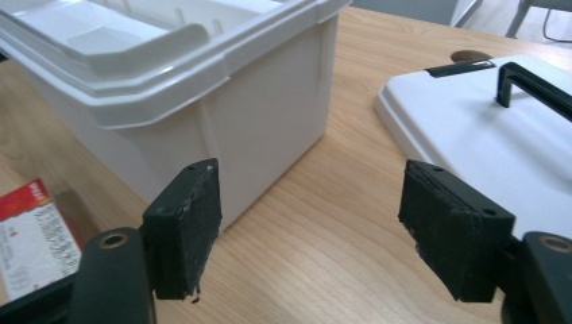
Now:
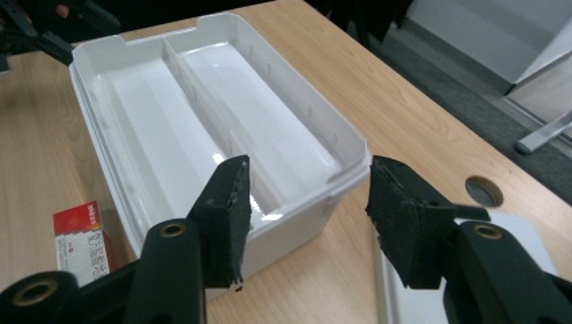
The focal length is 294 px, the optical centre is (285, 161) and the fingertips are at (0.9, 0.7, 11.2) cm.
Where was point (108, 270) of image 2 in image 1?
[71, 237]
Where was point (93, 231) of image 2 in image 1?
[42, 206]
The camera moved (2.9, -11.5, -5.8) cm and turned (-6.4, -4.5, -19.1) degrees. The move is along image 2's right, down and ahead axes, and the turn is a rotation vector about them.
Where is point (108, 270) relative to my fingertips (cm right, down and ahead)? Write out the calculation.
Same point in image 1: (71, 237)
Lens distortion: small
Corrected for the turn = (71, 237) rotated by (6.4, 4.5, 19.1) degrees = (99, 135)
Disparity in y = 135 − 270 = -135 px
Pixels from centre = 135 − 161 = -26 px
Depth = (focal length × move down − pixels from centre × move ahead) ÷ disparity = (294 × (-11.5) − (-26) × (-5.8)) ÷ (-135) = (-3381 − 150.8) ÷ (-135) = -3531.8 ÷ (-135) = 26.2 cm
Right of the camera ≈ -16.0 cm
Down from the camera ≈ 9.8 cm
Offset = (right, down, depth) − fingertips = (-16.0, 9.8, 26.2) − (0.9, 0.7, 11.2) = (-16.9, 9.1, 15.0) cm
Between the fingers? no
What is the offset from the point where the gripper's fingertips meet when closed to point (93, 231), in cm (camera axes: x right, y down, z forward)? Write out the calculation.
Same point in image 1: (42, 206)
Lens distortion: small
Corrected for the turn = (42, 206) rotated by (6.4, 4.5, 19.1) degrees = (81, 98)
Disparity in y = 98 − 231 = -133 px
Pixels from centre = 98 − 161 = -63 px
Depth = (focal length × move down − pixels from centre × move ahead) ÷ disparity = (294 × (-11.5) − (-63) × (-5.8)) ÷ (-133) = (-3381 − 365.4) ÷ (-133) = -3746.4 ÷ (-133) = 28.2 cm
Right of the camera = (x − centre x) × depth ÷ focal length = (93 − 285) × 28.2 ÷ 294 = -18.4 cm
Down from the camera = (y − centre y) × depth ÷ focal length = (231 − 161) × 28.2 ÷ 294 = 6.7 cm
Offset = (right, down, depth) − fingertips = (-18.4, 6.7, 28.2) − (0.9, 0.7, 11.2) = (-19.3, 6.0, 17.0) cm
Between the fingers? no
